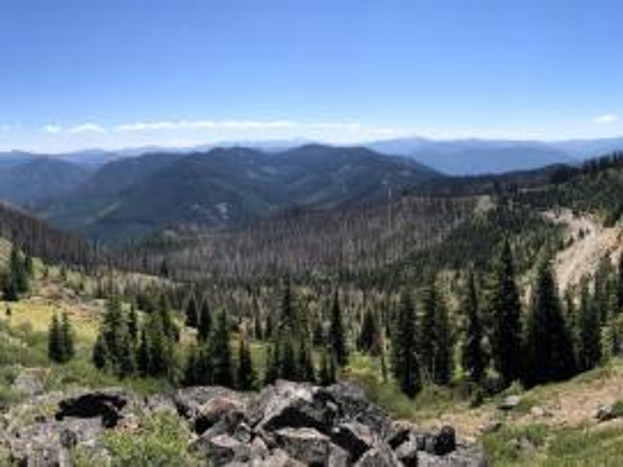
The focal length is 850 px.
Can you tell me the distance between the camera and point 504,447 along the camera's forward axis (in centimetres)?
3711

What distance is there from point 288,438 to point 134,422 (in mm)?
5054

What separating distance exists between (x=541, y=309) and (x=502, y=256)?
574 cm

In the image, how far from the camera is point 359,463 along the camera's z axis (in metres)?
23.1

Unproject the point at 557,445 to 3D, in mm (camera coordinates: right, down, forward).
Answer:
(10504, 9009, 35834)

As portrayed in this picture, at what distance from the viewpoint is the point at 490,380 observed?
240ft

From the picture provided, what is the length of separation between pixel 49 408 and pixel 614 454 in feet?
65.3

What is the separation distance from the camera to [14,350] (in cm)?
6973

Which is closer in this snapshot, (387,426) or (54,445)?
(54,445)

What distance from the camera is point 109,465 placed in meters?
20.6

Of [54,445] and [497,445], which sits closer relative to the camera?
[54,445]

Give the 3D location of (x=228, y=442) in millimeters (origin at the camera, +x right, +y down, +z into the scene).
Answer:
(-2237, 5700, 23185)

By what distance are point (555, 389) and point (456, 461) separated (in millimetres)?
30791

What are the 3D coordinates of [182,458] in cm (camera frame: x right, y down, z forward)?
(-323, 569, 2153)

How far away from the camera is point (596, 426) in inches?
1554

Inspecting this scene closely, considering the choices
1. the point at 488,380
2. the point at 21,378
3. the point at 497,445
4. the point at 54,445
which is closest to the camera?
the point at 54,445

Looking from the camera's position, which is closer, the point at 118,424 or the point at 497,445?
the point at 118,424

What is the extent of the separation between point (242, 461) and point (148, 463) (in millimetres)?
2602

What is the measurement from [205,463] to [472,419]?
110 ft

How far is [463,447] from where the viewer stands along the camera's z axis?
29809 mm

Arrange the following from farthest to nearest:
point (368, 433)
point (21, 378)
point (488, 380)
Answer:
point (488, 380) > point (21, 378) > point (368, 433)

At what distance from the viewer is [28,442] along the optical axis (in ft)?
67.9

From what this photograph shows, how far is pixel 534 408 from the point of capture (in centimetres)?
4976
